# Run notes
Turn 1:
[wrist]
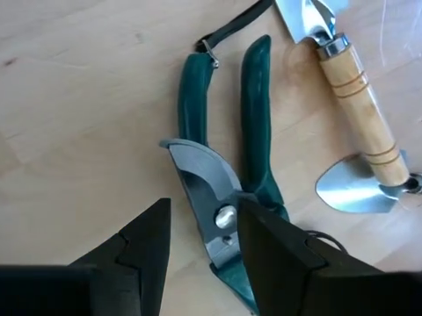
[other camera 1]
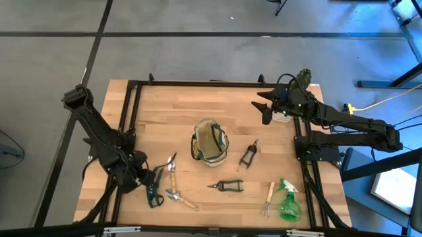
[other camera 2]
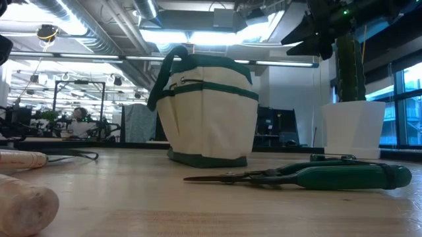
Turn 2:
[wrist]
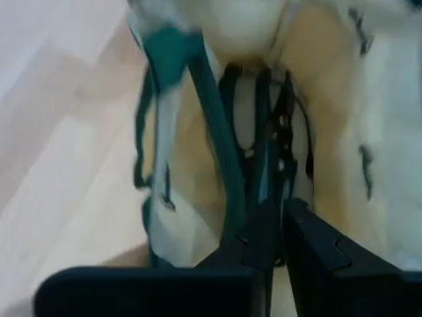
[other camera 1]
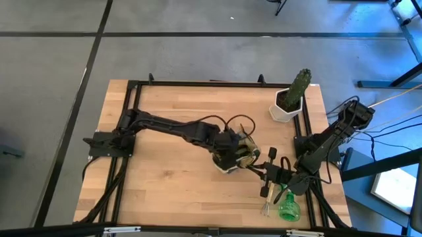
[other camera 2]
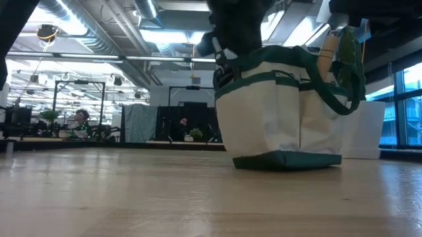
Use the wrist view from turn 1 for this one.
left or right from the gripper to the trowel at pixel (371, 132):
right
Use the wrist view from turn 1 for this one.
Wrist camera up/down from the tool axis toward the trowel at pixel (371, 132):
up
